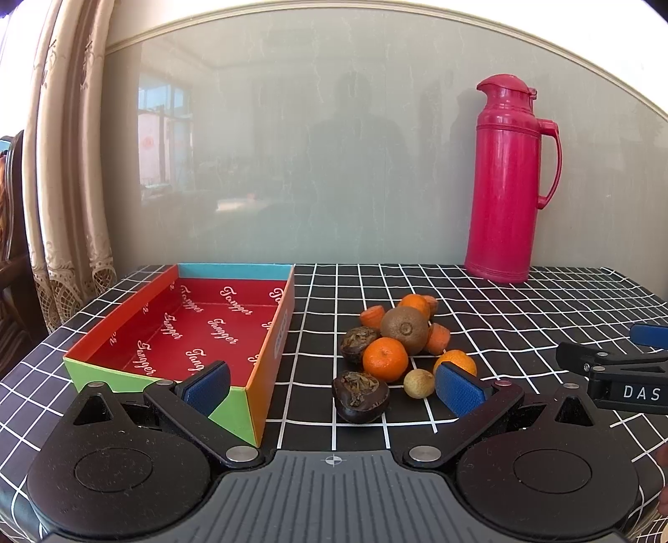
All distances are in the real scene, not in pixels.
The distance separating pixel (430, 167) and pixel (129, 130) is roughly 62.3 cm.
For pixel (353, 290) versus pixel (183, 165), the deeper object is pixel (183, 165).
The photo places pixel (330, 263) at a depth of 60.0 cm.
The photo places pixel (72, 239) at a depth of 46.1 cm.
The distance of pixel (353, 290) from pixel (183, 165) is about 41.3 cm.
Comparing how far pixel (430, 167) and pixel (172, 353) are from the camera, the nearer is pixel (172, 353).
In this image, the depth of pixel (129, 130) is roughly 49.1 cm.
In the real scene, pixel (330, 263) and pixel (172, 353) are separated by 37.3 cm, point to point.
